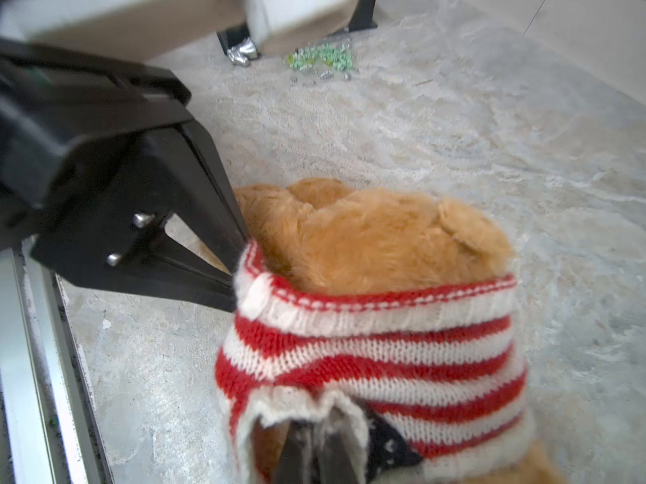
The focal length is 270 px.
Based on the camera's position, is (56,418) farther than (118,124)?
Yes

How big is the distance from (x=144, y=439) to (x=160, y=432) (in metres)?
0.011

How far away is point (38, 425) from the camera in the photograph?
0.566 ft

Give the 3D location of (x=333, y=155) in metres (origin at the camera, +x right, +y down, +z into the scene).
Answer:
(0.011, -0.092, 0.322)

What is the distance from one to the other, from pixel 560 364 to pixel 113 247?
1.025 ft

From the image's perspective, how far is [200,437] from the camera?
0.180m

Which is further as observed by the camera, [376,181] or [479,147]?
[479,147]

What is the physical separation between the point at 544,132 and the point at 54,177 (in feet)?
1.538

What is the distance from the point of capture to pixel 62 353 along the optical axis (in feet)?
0.647

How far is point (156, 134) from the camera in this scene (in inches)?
3.35

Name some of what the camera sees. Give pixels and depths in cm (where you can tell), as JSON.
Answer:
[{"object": "teddy bear", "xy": [374, 239]}, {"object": "red-and-white striped sweater", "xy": [395, 360], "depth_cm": 9.7}]

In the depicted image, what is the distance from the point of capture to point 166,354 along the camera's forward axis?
0.671 ft

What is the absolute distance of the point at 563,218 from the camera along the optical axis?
0.301m

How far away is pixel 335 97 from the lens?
37.4 cm

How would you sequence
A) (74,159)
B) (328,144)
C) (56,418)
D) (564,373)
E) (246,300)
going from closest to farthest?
1. (74,159)
2. (246,300)
3. (56,418)
4. (564,373)
5. (328,144)

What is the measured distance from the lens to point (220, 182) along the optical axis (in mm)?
114

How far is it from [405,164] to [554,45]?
1.271ft

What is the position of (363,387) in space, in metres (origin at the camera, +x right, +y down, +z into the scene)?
(0.014, 0.047, 0.091)
